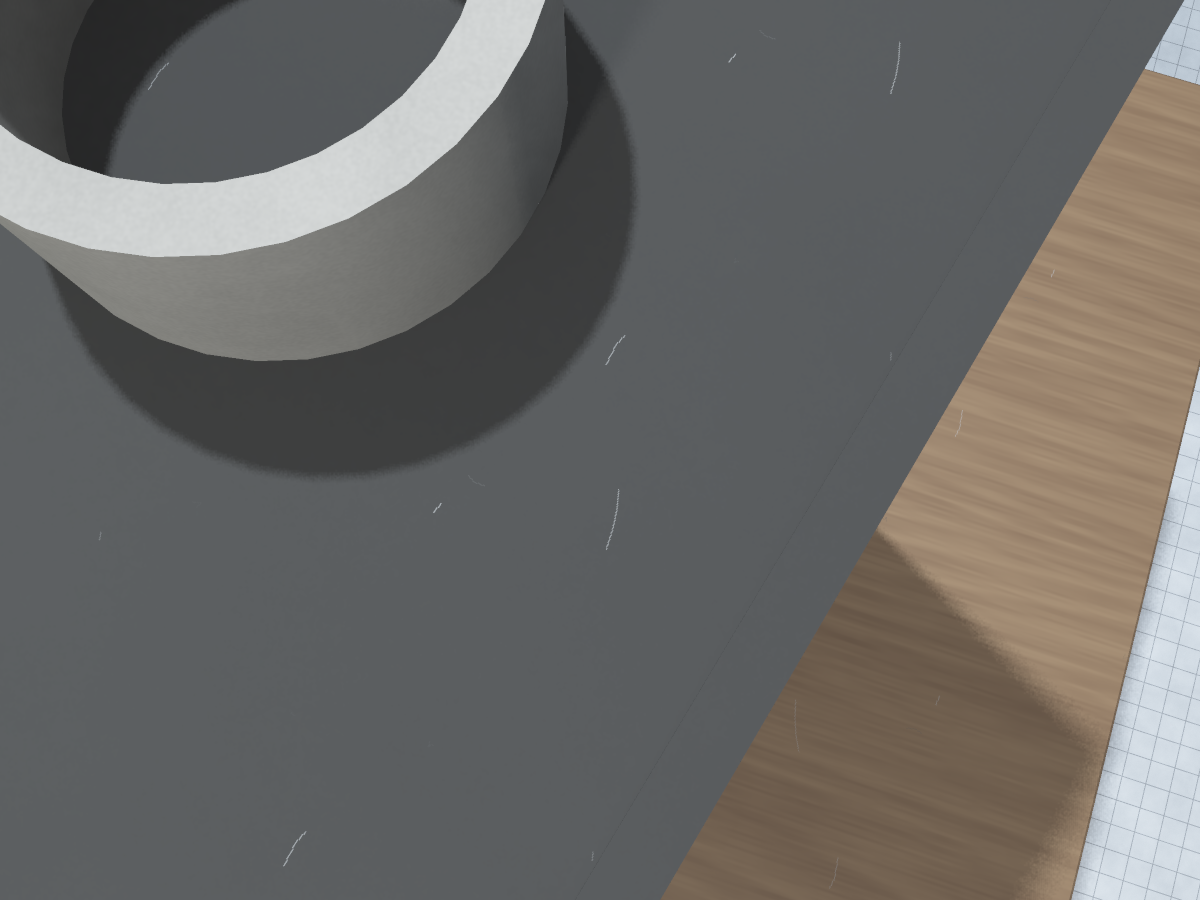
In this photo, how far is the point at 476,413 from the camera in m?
0.20

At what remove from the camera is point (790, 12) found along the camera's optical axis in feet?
0.71

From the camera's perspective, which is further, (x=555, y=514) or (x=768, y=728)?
(x=768, y=728)

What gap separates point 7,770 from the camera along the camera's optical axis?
190 mm

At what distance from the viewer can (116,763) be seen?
0.624ft

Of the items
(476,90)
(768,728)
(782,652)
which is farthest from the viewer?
(768,728)

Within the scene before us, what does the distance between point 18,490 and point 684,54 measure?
131 mm

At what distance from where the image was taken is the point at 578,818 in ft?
0.62

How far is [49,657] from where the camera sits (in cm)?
19.3

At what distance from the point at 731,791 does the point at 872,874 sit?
3.72 inches

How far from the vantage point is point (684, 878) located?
0.74m

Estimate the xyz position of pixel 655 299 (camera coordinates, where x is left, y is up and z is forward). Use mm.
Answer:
(-9, 25, 205)

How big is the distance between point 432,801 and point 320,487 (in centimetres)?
5.2

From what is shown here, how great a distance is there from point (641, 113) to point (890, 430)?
68mm

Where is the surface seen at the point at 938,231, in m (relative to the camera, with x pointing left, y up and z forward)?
(-0.056, 0.036, 0.207)

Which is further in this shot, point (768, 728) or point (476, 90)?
point (768, 728)

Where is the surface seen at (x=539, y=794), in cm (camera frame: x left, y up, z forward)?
(0.9, -5.2, 18.9)

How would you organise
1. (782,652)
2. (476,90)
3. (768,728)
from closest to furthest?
(476,90), (782,652), (768,728)

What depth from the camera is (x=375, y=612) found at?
19.5cm

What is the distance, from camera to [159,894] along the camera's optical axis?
7.34 inches

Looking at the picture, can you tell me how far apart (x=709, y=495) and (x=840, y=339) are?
3.4 centimetres

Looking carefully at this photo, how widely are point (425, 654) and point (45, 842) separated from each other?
0.06 metres
